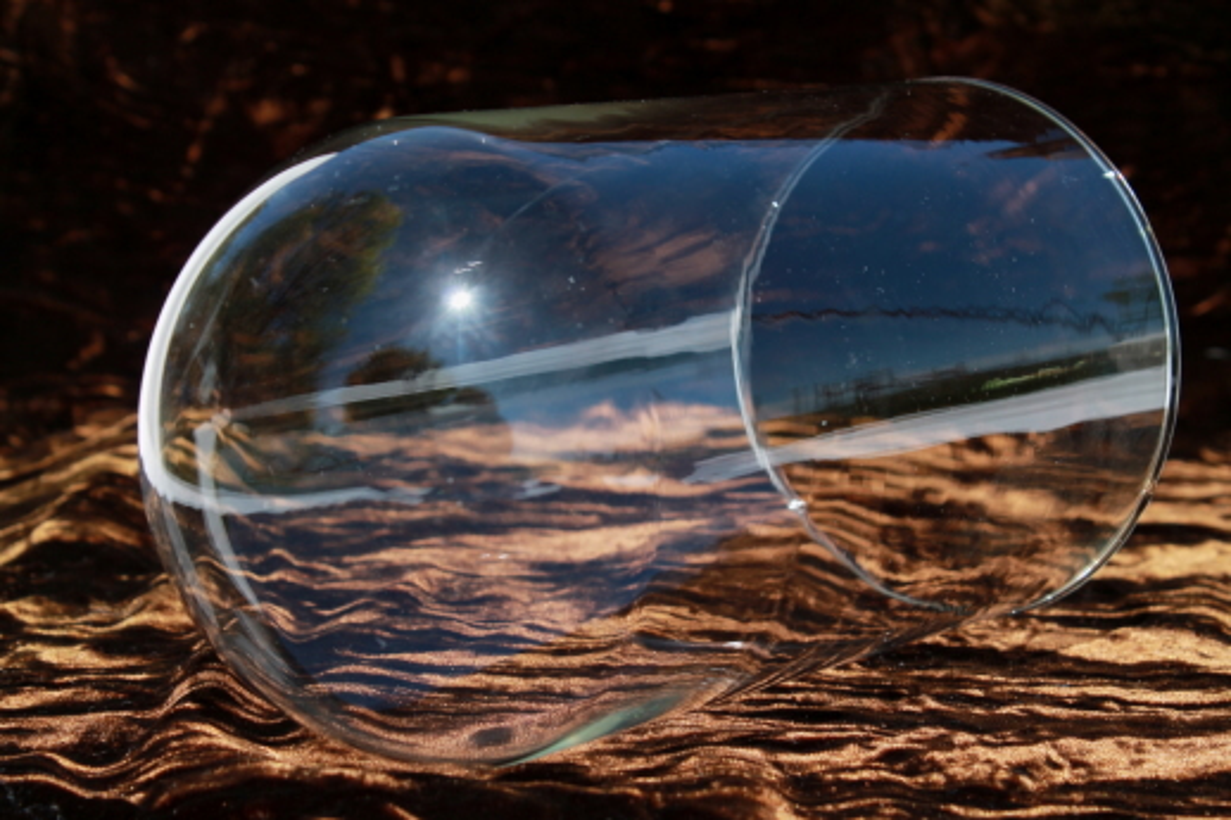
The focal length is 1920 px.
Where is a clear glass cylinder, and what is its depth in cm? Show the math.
Position in the image: (647, 400)
Edge pixels: (148, 493), (1168, 307)
Size in pixels = √((1168 - 148)² + (493 - 307)²) = 1037 px
Real size ≈ 11.5 cm
Distance from the camera = focal length · real size / size in pixels = 1920 · 11.5 / 1037 = 21.3 cm
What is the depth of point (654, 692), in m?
0.21
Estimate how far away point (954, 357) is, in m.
0.22
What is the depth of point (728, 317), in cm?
21.7
